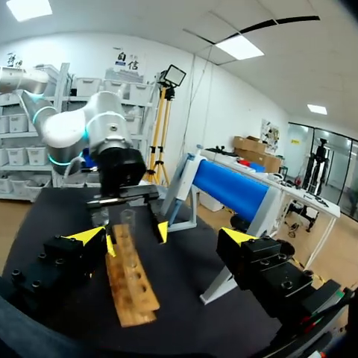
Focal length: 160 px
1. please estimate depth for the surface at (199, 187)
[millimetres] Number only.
384
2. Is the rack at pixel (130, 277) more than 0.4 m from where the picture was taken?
no
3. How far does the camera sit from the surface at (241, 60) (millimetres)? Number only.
2115
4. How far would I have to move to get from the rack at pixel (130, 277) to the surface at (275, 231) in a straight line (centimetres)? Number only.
228.0
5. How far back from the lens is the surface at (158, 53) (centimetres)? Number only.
198.0
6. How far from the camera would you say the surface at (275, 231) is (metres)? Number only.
1.862
